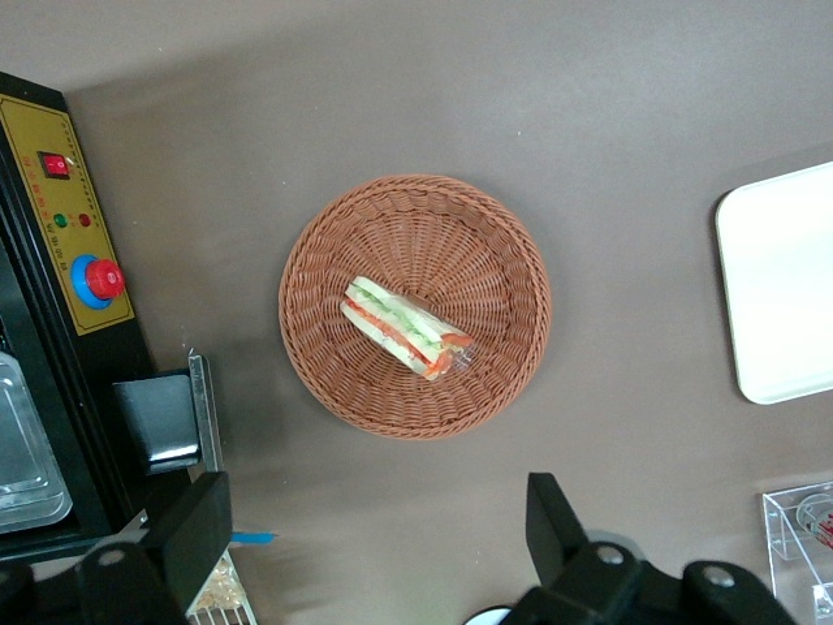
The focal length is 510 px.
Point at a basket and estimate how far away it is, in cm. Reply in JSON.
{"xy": [503, 248], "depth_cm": 54.6}
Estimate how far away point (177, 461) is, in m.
0.56
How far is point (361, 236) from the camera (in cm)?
56.5
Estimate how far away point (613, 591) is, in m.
0.09
